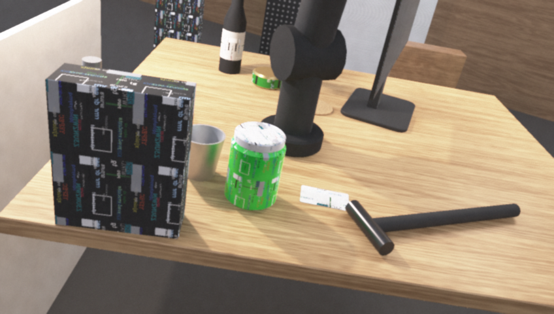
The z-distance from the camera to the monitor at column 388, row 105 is 1.276 m.
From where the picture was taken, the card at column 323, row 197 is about 0.849 m away.
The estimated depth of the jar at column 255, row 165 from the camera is 0.733 m.
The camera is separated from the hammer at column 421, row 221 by 0.800 m.
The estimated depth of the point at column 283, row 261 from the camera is 0.688 m.
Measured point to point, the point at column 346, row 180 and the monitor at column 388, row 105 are 0.432 m apart.
